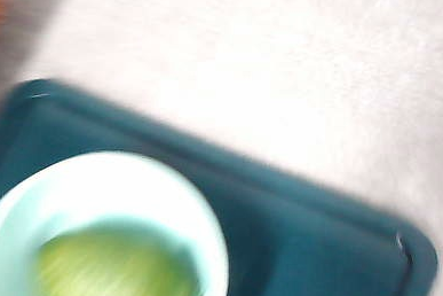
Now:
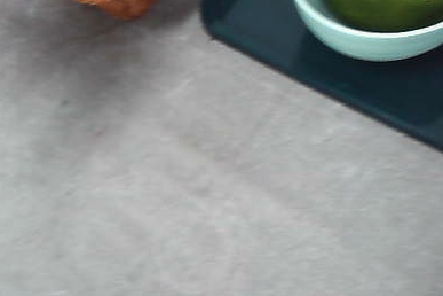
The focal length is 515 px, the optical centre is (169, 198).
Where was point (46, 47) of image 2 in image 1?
out of view
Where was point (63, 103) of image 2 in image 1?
out of view
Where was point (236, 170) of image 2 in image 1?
out of view
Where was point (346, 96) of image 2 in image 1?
out of view
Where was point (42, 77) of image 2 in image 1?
out of view
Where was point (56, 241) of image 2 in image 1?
out of view
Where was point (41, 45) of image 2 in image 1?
out of view
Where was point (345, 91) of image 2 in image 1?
out of view
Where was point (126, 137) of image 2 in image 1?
out of view
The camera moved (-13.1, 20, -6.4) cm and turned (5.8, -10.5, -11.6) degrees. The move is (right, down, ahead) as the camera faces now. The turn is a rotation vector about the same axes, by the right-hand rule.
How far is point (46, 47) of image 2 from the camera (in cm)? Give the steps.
In image 1: out of view, so can't triangulate
Depth ~ 42.9 cm
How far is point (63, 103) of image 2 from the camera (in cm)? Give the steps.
In image 1: out of view, so can't triangulate
Depth ~ 40.2 cm
